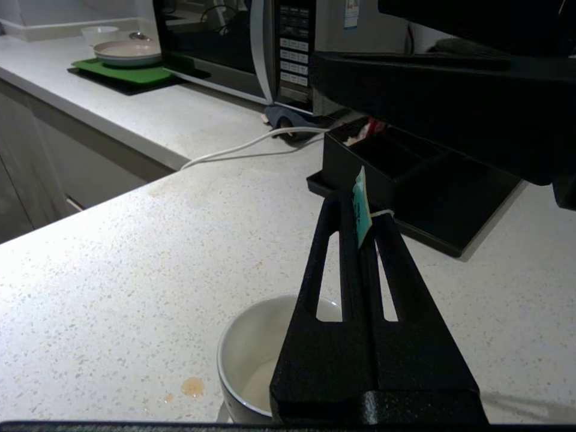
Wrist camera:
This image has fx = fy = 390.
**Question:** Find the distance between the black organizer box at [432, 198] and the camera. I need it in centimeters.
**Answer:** around 53.9 cm

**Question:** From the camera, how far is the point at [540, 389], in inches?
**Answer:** around 12.1 in

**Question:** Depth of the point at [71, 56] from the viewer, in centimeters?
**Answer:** around 121.0 cm

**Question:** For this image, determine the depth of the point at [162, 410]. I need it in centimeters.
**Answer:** around 30.6 cm

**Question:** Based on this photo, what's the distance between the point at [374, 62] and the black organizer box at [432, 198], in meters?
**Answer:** around 0.462 m

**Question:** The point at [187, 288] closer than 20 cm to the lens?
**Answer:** no

